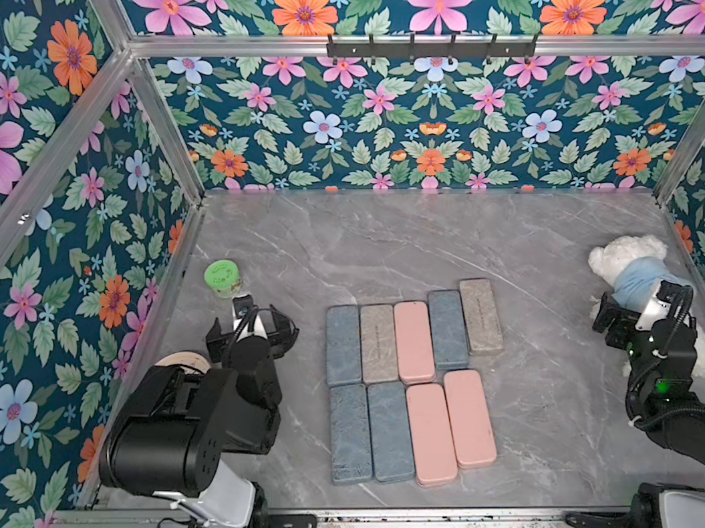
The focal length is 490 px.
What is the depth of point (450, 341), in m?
0.936
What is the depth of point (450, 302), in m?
0.994
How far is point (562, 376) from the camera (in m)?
0.920
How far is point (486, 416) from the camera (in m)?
0.849
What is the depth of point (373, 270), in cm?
107.5
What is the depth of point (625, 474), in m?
0.815
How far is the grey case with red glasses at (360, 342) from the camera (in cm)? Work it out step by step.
Endpoints: (359, 304), (361, 381)
True size ≈ 15.2 cm
Size in the image = √((361 − 359)² + (381 − 304)²) = 77 px
Depth = focal length × true size ÷ size in the image = 490 × 15.2 ÷ 77 = 96.7 cm
